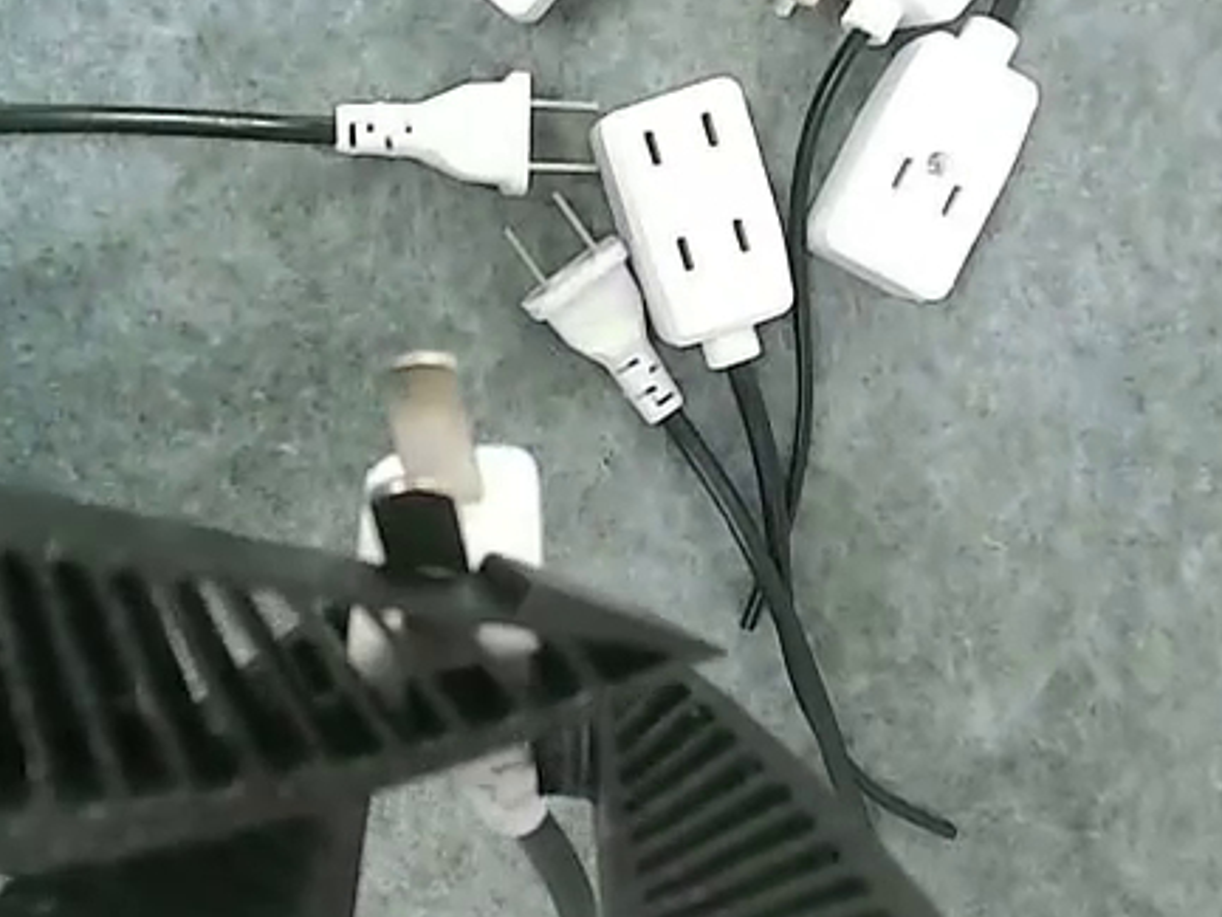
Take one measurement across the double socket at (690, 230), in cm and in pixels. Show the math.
Real span: about 3.1 cm
Edge pixels: (629, 248), (773, 207)
Span in pixels = sqrt((773 - 629)^2 + (248 - 207)^2) = 150 px
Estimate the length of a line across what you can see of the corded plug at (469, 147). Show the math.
Real span: about 1.9 cm
Edge pixels: (459, 89), (477, 186)
Span in pixels = sqrt((477 - 459)^2 + (186 - 89)^2) = 99 px
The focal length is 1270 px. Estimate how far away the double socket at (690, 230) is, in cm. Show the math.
Depth = focal length * real span / span in pixels = 1270 * 3.1 / 150 = 26.2 cm
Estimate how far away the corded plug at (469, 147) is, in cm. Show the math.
Depth = focal length * real span / span in pixels = 1270 * 1.9 / 99 = 24.4 cm
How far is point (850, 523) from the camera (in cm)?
28.3
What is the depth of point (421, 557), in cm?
11.2
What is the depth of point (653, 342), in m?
0.275
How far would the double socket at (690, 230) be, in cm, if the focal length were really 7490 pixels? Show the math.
Depth = focal length * real span / span in pixels = 7490 * 3.1 / 150 = 154.8 cm
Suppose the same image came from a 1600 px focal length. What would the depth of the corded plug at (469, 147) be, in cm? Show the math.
Depth = focal length * real span / span in pixels = 1600 * 1.9 / 99 = 30.7 cm
